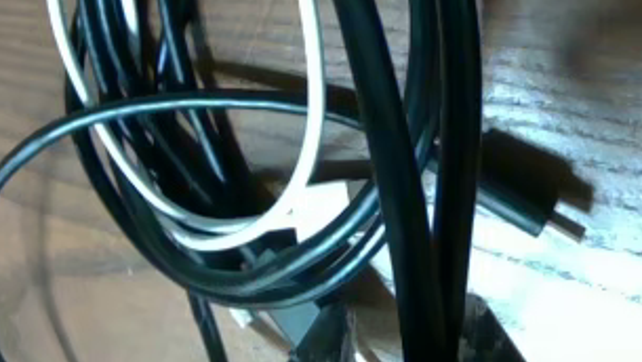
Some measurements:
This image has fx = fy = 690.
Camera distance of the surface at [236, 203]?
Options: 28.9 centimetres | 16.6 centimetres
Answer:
16.6 centimetres
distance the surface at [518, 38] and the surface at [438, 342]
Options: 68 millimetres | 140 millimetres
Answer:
68 millimetres
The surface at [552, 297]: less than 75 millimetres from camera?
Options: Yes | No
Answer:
No
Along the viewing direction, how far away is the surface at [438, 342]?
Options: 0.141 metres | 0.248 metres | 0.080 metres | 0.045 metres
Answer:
0.080 metres
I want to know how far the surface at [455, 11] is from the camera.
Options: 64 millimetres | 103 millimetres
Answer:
103 millimetres
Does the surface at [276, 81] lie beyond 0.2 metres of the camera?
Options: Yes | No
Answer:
No
